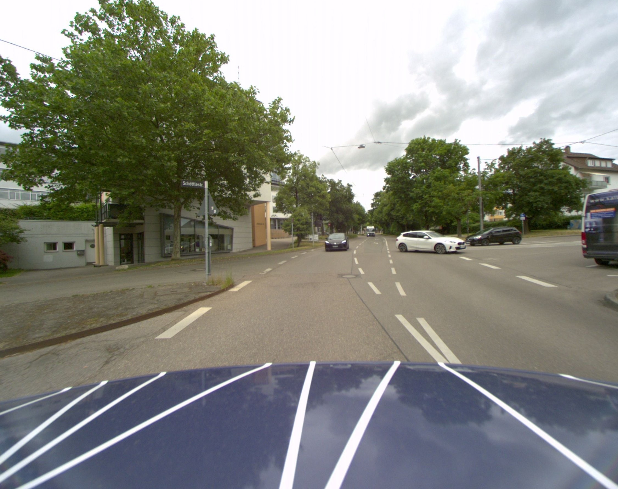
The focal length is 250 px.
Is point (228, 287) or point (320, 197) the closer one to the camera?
point (228, 287)

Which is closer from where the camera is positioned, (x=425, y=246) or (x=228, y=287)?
(x=228, y=287)

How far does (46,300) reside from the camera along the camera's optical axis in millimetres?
7360

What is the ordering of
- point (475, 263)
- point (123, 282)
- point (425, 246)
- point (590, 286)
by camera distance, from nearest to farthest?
point (590, 286)
point (123, 282)
point (475, 263)
point (425, 246)

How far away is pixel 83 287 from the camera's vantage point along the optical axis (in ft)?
30.4

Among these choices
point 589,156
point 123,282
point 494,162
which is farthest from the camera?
point 589,156

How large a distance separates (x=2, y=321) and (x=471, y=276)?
1272cm

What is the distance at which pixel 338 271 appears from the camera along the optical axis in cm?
1216

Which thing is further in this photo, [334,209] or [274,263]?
[334,209]

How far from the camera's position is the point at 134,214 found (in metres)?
18.0

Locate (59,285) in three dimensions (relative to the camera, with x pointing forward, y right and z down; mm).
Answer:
(10036, -9751, 1610)

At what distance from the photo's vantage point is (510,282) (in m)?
7.94

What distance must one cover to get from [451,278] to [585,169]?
49.7m

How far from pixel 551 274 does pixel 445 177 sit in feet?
85.2

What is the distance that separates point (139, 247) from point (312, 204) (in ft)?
58.0

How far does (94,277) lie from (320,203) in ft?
75.0

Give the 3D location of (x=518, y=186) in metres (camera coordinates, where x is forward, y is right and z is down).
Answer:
(29.55, 25.49, -7.08)

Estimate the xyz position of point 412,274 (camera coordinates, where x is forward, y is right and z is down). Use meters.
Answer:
(10.23, 4.29, 1.22)

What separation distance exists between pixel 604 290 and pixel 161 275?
49.8ft

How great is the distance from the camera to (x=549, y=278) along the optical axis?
8296 mm

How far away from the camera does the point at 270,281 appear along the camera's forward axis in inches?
345

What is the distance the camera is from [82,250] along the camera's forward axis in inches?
860

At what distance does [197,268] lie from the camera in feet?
43.0
